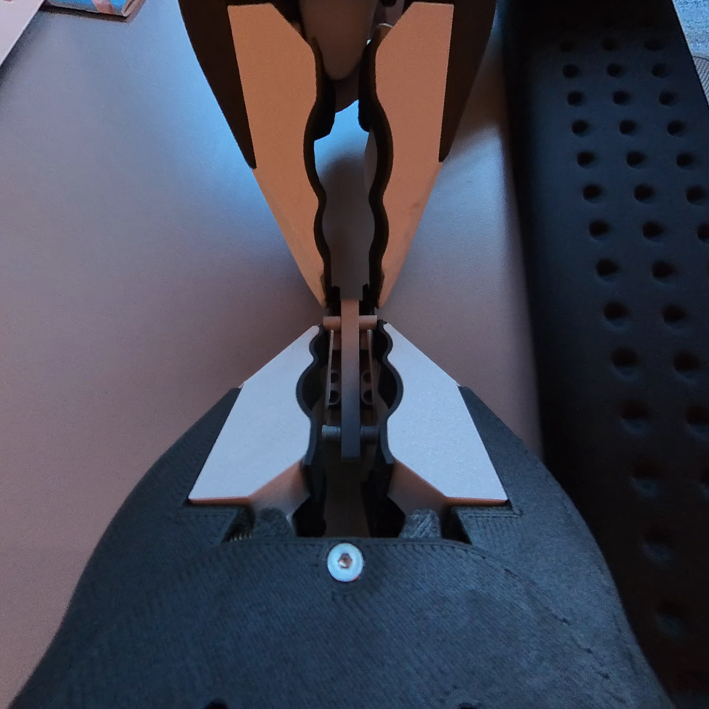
The point at (621,167) has a depth from the camera of 15.0 centimetres.
The estimated distance from the point at (325,130) to the point at (331,301) is 9.6 centimetres.
Between the point at (250,281) and the point at (331,301), the more distant from the lens is the point at (250,281).
The distance from the camera to the blue book at (95,5) is 23.2 centimetres.
Comparing the pale table at (114,268) with the point at (598,534), the object at greater depth is the pale table at (114,268).
The z-distance from the camera to the point at (325,130) is 15.9 centimetres.
